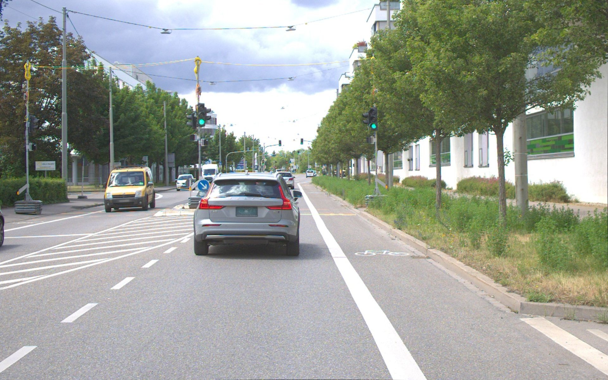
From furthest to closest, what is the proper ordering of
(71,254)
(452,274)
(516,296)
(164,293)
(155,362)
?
(71,254)
(452,274)
(164,293)
(516,296)
(155,362)

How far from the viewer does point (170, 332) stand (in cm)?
1012

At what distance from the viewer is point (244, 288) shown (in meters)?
13.9

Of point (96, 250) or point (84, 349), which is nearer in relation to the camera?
point (84, 349)

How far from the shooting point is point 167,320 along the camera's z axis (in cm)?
1092

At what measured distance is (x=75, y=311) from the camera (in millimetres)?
11671

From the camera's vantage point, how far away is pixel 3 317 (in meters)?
11.3

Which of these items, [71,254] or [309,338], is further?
[71,254]

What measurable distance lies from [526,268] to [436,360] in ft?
17.2

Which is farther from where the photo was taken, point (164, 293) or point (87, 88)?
point (87, 88)

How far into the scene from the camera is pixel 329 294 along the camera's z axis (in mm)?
13401

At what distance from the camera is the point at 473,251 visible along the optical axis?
57.5 feet

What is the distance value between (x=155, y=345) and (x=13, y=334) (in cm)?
163

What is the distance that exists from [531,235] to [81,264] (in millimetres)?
8636

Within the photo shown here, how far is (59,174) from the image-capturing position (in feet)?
190

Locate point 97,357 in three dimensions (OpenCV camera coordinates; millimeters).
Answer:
(-1662, 1382, 8797)

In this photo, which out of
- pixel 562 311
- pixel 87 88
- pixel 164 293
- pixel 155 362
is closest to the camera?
pixel 155 362

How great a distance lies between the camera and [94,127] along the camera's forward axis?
64.2 metres

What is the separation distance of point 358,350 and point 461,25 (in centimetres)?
1333

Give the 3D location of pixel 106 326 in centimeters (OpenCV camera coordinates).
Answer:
(-190, 135, 1056)

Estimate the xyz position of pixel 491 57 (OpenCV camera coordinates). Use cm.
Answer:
(359, -242, 2050)

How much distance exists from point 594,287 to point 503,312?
1228mm

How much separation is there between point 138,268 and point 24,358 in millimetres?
7857
